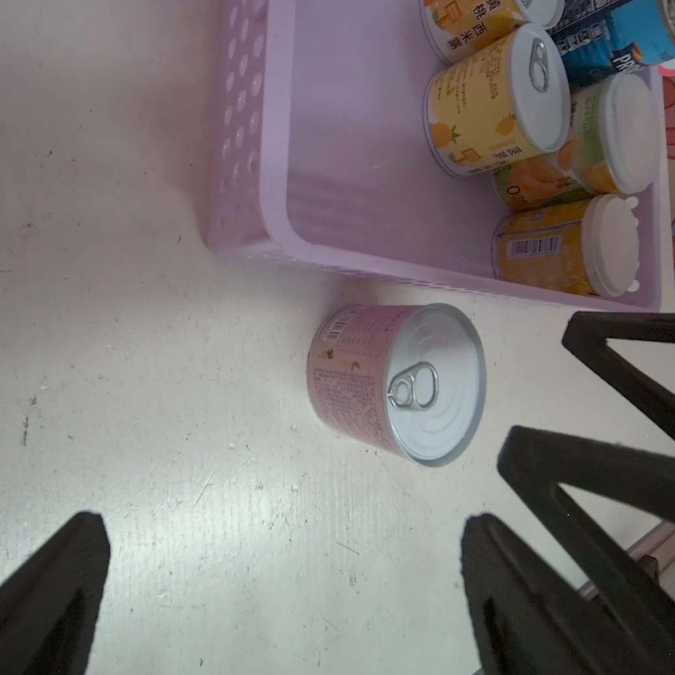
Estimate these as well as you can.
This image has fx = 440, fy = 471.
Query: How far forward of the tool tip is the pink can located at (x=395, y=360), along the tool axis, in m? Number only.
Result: 0.104
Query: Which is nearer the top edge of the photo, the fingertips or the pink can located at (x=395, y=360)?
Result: the pink can located at (x=395, y=360)
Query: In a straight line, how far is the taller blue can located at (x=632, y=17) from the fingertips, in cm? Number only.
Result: 35.3
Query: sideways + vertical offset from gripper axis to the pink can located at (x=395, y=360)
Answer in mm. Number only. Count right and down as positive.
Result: (52, 29)
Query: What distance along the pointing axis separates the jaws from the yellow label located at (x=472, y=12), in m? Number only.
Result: 0.268
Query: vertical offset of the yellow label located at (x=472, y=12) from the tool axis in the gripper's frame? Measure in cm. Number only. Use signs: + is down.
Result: -11.3
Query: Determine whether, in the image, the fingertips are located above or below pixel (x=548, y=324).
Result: below
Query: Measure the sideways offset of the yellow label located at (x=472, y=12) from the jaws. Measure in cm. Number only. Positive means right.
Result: 12.4
